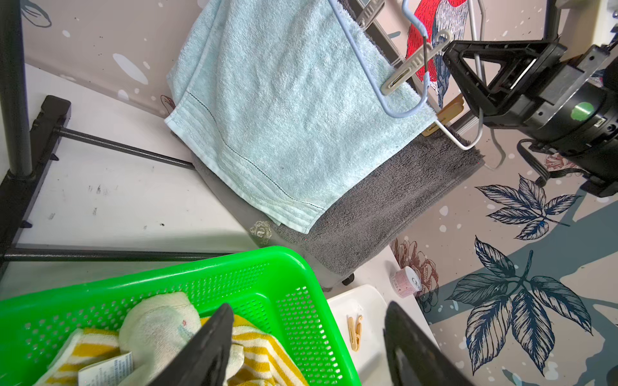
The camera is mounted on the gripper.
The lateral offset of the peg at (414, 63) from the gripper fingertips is 113 mm right.
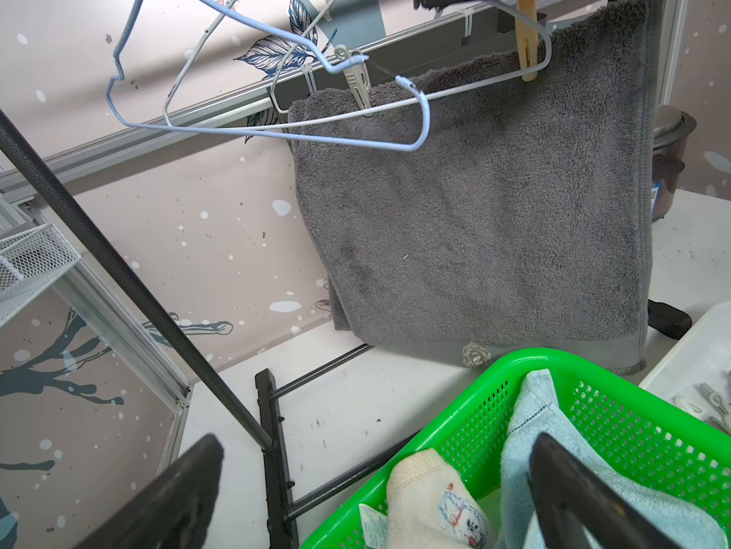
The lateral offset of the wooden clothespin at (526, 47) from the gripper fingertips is 128 mm right.
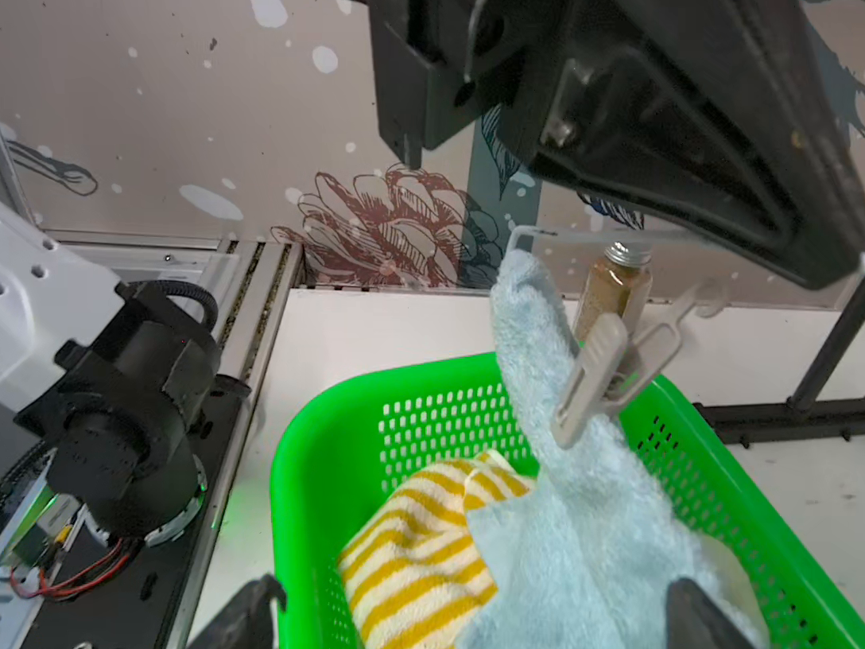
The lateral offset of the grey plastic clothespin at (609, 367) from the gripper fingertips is 47 mm right.
